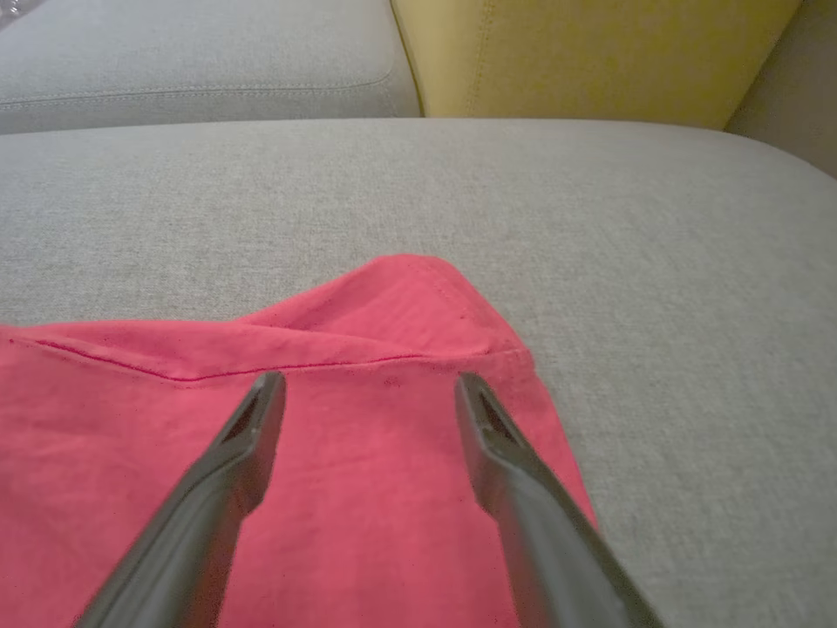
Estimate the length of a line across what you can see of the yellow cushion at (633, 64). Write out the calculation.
True span ≈ 35.0 cm
Endpoints: (411, 64), (761, 64)
Span in the image = 761 − 411 = 350 px
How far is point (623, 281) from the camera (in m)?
0.192
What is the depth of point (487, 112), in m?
0.426
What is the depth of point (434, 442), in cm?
13.6
